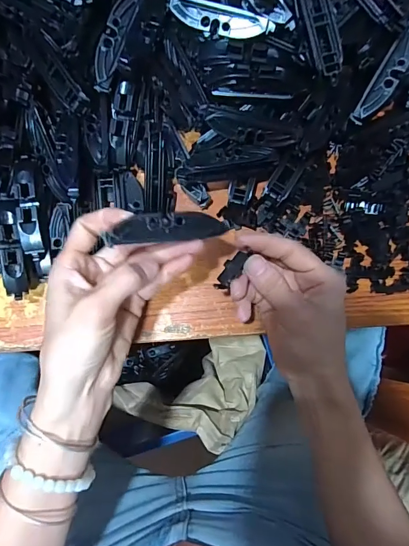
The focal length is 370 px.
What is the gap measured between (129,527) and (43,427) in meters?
0.228

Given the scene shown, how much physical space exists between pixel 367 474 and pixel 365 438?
0.029 m

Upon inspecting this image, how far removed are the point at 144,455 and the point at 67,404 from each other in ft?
1.332

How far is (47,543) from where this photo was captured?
24.3 centimetres

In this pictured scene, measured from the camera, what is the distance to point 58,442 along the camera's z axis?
227mm

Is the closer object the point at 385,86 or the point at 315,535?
the point at 385,86

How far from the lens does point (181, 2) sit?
0.284m

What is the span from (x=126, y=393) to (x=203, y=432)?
0.609ft

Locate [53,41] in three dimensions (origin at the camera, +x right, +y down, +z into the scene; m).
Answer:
(-0.117, -0.177, 0.291)

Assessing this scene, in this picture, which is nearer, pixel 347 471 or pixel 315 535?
pixel 347 471

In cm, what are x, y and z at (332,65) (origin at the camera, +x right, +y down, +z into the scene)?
(8.8, -14.3, 26.8)

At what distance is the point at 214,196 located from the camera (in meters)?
0.329

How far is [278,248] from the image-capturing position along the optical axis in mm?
258

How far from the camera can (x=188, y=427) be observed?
0.533m

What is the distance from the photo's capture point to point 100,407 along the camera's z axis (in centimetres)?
23.9

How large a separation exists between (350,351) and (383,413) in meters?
0.147

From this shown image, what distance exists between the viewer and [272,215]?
318mm

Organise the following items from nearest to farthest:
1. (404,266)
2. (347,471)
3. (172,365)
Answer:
(347,471) < (404,266) < (172,365)

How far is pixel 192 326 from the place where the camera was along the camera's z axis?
0.307m

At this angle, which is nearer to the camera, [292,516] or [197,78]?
[197,78]

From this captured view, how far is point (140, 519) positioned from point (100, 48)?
0.439 meters

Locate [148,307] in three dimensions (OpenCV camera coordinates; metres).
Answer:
(-0.048, 0.030, 0.310)

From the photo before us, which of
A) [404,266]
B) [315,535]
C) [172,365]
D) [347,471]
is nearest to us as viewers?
[347,471]
